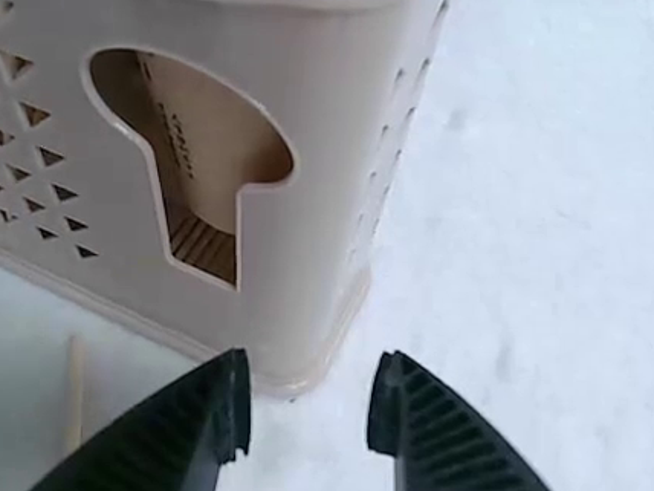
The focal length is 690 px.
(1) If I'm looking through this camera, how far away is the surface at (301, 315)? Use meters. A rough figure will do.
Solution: 0.20 meters
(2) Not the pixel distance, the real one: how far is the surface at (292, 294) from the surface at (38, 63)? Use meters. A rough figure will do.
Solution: 0.08 meters
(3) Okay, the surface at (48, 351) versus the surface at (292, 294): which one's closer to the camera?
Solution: the surface at (292, 294)
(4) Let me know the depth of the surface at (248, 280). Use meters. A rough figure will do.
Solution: 0.19 meters
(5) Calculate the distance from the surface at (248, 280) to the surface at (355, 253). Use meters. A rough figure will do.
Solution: 0.03 meters
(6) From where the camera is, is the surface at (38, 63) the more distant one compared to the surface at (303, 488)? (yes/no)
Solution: no
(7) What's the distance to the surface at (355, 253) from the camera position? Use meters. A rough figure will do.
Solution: 0.20 meters
